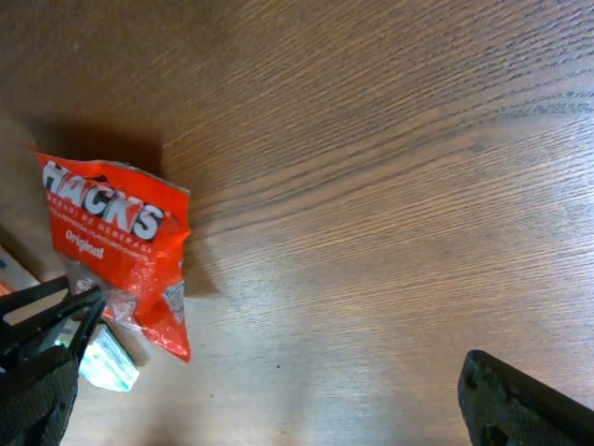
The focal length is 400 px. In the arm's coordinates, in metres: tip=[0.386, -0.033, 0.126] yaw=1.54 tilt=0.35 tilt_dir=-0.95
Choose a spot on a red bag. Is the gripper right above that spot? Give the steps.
Red bag: at (119, 227)
Spot straight below the gripper: (343, 138)
Offset right in the image ≈ -0.117 m
Offset up in the image ≈ -0.055 m
Image right, in the arm's axes = (cos(yaw), sin(yaw)) = (cos(1.54), sin(1.54)) = (0.031, 1.000)
Image up, in the arm's axes = (-sin(yaw), cos(yaw)) = (-1.000, 0.031)
Move = offset right * image right + offset up * image up = -0.117 * (0.031, 1.000) + (-0.055) * (-1.000, 0.031) = (0.051, -0.119) m
Goal = tip + move = (0.386, -0.033) + (0.051, -0.119) = (0.437, -0.152) m
Length of the move = sqrt(0.051^2 + (-0.119)^2) = 0.129 m
Lined up (within 0.02 m)? 0.129 >= 0.02, so no
